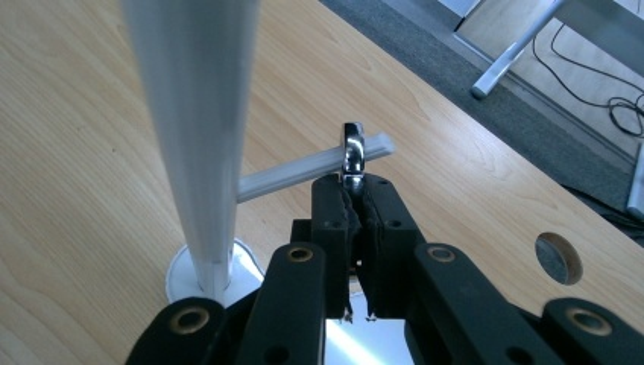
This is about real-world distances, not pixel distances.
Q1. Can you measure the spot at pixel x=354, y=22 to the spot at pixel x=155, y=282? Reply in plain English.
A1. Straight-line distance, the spot at pixel x=354, y=22 to the spot at pixel x=155, y=282: 139.8 cm.

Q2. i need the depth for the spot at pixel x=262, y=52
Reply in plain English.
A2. The depth at the spot at pixel x=262, y=52 is 32.9 cm.

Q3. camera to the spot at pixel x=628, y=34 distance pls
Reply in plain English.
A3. The distance from the camera to the spot at pixel x=628, y=34 is 106.1 cm.

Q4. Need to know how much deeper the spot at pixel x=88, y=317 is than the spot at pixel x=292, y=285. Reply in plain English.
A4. The depth of the spot at pixel x=88, y=317 exceeds that of the spot at pixel x=292, y=285 by 13.3 cm.

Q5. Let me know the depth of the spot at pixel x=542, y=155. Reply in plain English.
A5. From the lens, the spot at pixel x=542, y=155 is about 130.6 cm away.

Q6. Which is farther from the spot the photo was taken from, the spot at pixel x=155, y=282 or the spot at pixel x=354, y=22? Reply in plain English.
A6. Seen from the camera, of the spot at pixel x=155, y=282 and the spot at pixel x=354, y=22 the further one is the spot at pixel x=354, y=22.

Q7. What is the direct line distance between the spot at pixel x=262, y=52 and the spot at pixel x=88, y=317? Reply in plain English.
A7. In the real scene, the spot at pixel x=262, y=52 and the spot at pixel x=88, y=317 are separated by 26.1 cm, point to point.

